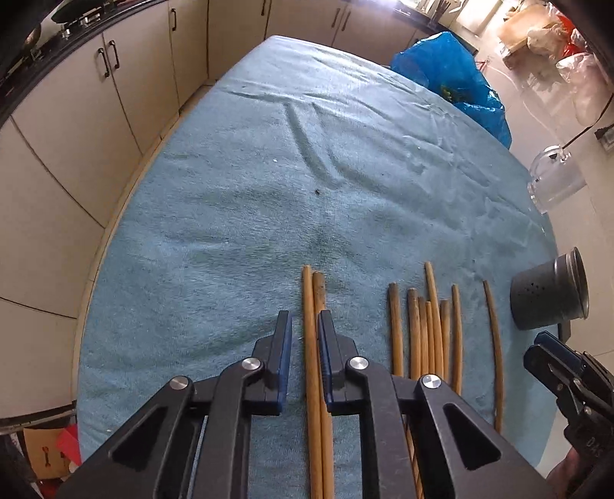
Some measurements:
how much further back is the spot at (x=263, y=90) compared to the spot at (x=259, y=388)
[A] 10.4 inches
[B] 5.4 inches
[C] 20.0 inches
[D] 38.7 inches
B
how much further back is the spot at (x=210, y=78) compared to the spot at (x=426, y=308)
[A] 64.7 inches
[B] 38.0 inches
B
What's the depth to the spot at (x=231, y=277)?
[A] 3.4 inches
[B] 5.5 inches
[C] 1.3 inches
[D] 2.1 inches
B
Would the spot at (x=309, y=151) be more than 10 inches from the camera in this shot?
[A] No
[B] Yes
A
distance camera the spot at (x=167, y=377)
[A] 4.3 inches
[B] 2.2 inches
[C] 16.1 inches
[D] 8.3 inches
A
